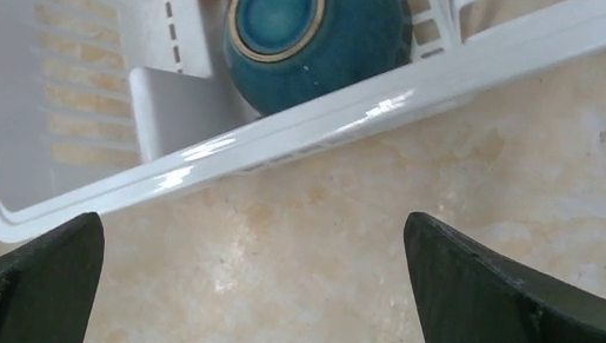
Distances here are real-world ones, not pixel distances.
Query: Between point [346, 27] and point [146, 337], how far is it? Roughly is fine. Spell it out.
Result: two hundred eighty-four millimetres
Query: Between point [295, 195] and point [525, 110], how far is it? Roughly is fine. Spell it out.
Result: one hundred fifty-three millimetres
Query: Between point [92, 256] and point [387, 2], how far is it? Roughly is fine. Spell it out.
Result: two hundred twenty-three millimetres
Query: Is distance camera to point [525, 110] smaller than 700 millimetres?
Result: yes
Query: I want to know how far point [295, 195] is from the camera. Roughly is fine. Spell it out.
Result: three hundred fifty-six millimetres
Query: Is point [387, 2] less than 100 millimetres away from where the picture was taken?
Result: no
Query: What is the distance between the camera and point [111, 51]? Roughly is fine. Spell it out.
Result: three hundred eighty-one millimetres
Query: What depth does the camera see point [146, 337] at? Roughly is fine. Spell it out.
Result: three hundred ninety-nine millimetres
